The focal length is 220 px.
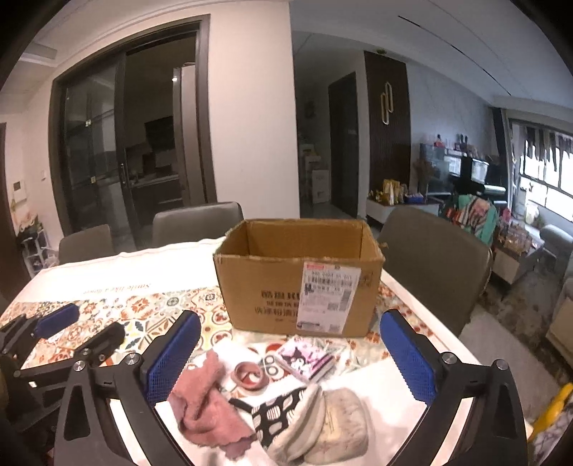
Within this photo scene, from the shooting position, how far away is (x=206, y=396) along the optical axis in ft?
0.729

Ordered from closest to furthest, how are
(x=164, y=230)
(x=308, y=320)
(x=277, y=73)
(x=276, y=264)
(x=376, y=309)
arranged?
(x=276, y=264) < (x=308, y=320) < (x=376, y=309) < (x=164, y=230) < (x=277, y=73)

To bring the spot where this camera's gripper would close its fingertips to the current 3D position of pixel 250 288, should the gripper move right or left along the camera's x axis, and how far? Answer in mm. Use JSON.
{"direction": "left", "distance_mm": 57}

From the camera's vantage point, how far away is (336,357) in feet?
0.979

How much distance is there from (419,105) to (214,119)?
8.710 ft

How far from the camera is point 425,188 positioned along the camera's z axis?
7.908 feet

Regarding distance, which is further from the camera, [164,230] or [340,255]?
[164,230]

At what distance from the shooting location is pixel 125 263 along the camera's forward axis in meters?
0.599

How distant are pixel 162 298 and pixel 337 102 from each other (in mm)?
3488

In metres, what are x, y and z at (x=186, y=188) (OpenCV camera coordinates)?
(-0.837, -0.477, 1.604)

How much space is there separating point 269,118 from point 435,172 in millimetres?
2514

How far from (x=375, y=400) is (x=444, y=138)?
3.583 metres

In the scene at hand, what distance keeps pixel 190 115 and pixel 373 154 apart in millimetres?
2013

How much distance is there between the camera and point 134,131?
257.3 cm

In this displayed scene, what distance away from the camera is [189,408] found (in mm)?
196

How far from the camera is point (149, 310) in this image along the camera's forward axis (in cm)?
39.9

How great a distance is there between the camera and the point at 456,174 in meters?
2.600

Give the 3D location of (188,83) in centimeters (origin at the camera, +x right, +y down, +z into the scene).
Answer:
(-75.8, -122.7, 118.8)

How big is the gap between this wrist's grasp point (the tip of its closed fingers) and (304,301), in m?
0.180

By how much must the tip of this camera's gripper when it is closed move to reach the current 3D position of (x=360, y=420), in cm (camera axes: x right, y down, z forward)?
(7.7, 15.7, 5.1)

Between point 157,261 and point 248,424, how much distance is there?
1.853 ft

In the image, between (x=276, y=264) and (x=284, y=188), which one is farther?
(x=284, y=188)

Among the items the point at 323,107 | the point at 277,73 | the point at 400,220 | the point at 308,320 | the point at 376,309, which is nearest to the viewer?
the point at 308,320

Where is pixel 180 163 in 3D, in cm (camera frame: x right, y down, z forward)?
(-86.7, -66.4, 151.1)

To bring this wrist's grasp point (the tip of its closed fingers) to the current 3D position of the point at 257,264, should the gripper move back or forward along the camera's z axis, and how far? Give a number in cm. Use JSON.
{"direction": "forward", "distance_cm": 15.6}

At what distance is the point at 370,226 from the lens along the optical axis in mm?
2643
